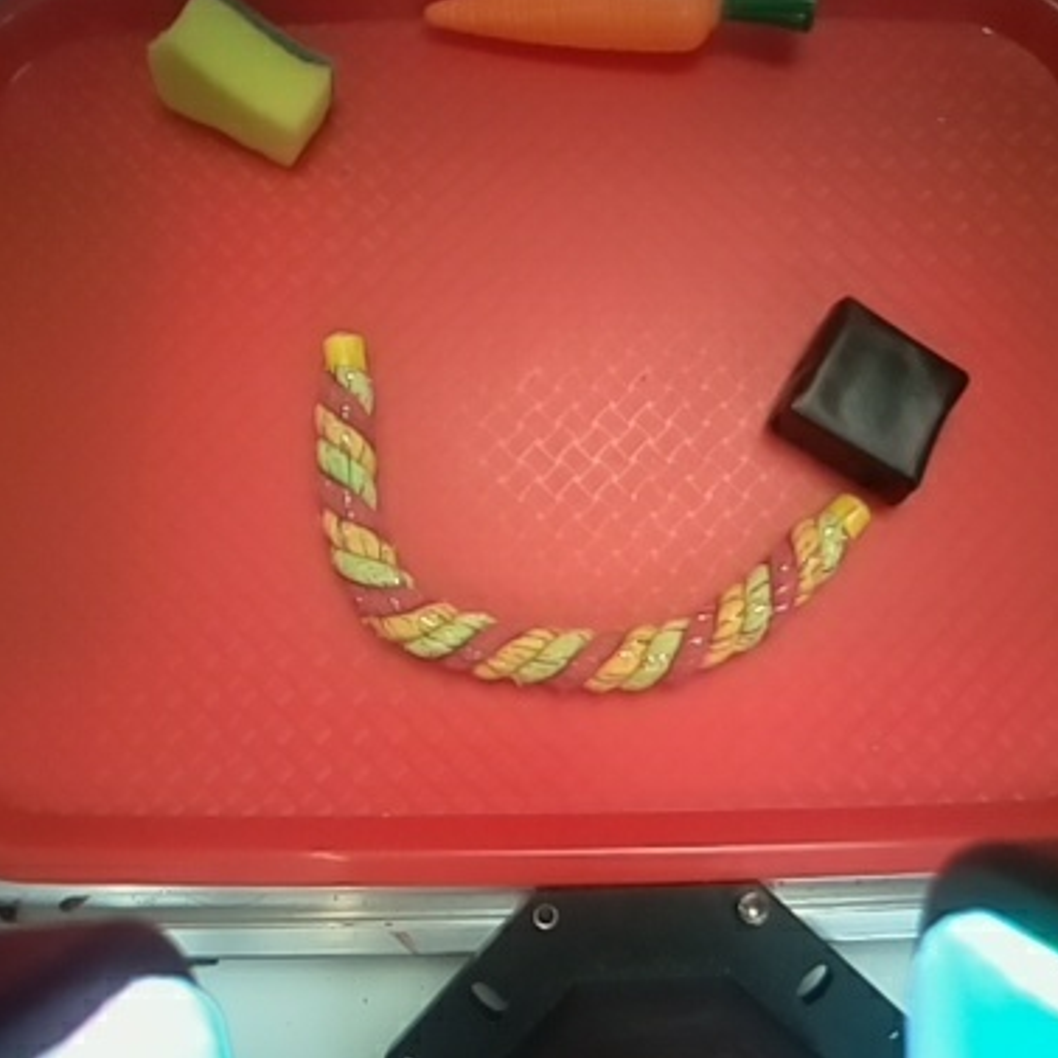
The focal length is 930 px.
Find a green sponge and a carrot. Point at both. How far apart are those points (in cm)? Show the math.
Green sponge: at (242, 71), depth ≈ 26.8 cm
Carrot: at (613, 7), depth ≈ 28.2 cm
Difference across the image ≈ 11.5 cm
Depth difference = 28.2 − 26.8 = 1.4 cm
Distance = √(difference across the image² + depth difference²) = √(11.5² + 1.4²) = 11.6 cm
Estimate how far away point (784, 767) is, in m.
0.276
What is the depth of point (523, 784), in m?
0.275
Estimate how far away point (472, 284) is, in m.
0.290
